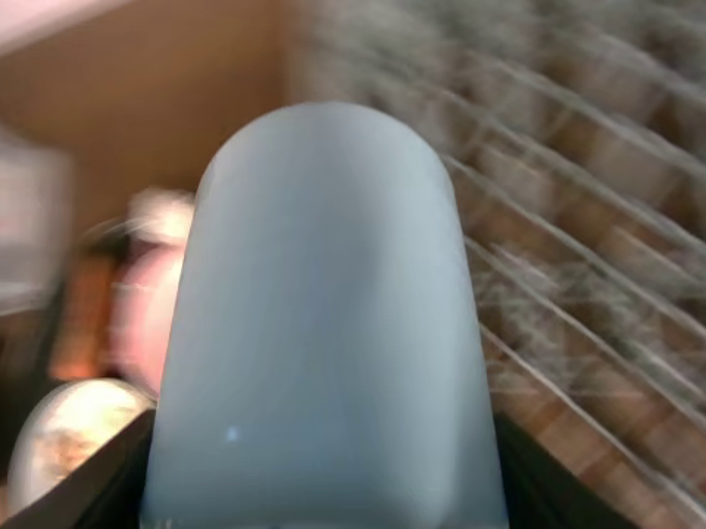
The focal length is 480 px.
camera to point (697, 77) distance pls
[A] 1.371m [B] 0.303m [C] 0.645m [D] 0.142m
B
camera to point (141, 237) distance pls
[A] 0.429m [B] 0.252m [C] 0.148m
A
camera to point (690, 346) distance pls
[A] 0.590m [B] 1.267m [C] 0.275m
C
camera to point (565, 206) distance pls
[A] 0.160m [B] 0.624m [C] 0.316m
C
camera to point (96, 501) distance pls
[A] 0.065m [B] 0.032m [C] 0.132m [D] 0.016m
A
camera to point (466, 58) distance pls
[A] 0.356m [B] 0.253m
A
